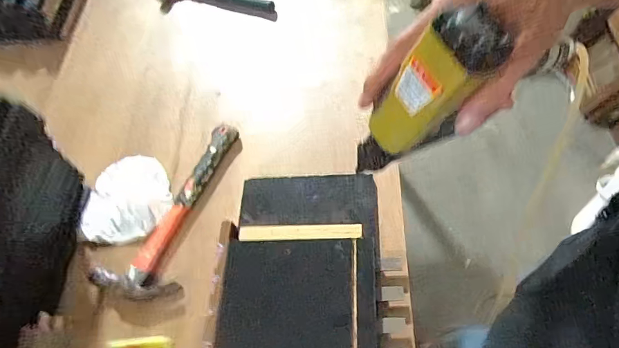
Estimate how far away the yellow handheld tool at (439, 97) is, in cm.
26.4
